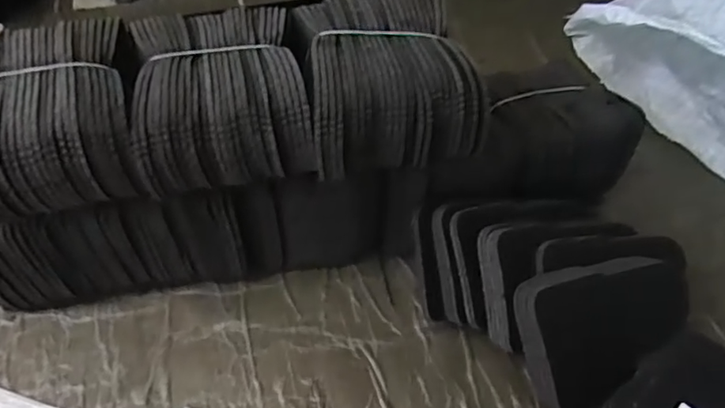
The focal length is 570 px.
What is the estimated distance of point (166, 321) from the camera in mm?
452

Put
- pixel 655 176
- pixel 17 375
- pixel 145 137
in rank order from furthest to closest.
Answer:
pixel 655 176 → pixel 17 375 → pixel 145 137

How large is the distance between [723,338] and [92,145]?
0.484 metres

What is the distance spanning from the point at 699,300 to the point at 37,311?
0.541 metres

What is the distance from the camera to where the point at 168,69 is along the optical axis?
0.383 m

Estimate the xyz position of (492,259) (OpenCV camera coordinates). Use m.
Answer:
(0.093, 0.040, 0.410)

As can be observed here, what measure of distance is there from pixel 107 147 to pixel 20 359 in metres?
0.200

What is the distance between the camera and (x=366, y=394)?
1.382 feet

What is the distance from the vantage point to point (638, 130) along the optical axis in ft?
1.594

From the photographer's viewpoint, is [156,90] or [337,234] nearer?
[156,90]

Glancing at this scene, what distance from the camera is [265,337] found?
44.6 centimetres

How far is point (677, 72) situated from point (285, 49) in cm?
46.2

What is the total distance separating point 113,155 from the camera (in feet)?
1.153

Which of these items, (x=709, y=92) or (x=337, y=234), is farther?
(x=709, y=92)

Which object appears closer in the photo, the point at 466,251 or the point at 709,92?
the point at 466,251

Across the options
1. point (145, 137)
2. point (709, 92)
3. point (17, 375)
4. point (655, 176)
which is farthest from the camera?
point (709, 92)

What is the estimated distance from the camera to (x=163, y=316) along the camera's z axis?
454 millimetres

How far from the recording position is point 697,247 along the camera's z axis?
1.656 feet

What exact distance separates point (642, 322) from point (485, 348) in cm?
11.8

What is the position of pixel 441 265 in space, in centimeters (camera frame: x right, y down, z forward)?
(6.0, 4.7, 43.5)

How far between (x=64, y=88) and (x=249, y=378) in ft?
0.785

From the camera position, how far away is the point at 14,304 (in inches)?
17.33

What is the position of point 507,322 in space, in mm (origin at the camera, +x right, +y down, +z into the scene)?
(104, 85, 410)
